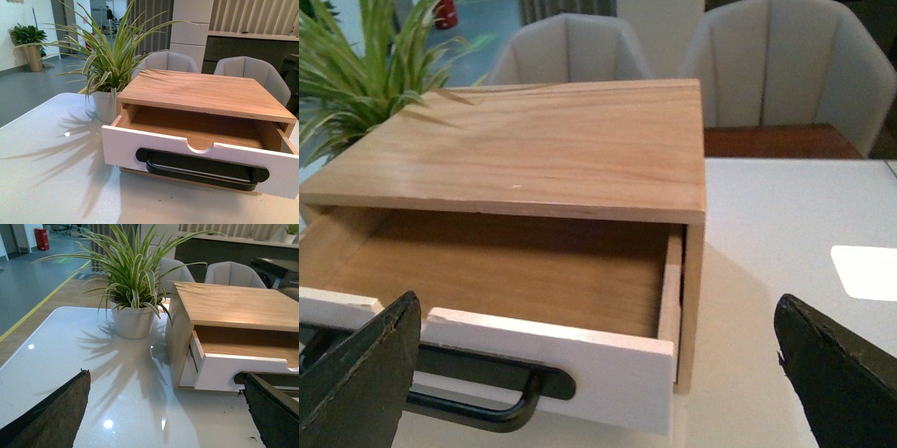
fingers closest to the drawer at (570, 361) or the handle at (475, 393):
the drawer
